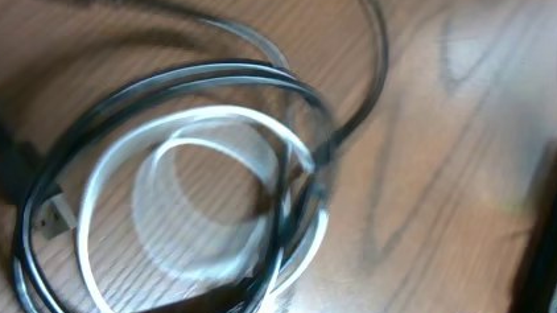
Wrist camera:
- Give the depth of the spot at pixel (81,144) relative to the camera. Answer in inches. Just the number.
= 6.7
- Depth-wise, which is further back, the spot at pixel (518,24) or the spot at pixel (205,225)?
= spot at pixel (518,24)
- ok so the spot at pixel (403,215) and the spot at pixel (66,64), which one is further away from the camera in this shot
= spot at pixel (403,215)
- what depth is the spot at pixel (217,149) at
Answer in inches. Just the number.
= 7.9
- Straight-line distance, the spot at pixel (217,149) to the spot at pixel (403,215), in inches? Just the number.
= 5.1
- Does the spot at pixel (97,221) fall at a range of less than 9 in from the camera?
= Yes
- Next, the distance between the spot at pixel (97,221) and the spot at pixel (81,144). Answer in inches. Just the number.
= 1.2
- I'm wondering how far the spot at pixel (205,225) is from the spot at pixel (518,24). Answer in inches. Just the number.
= 12.8
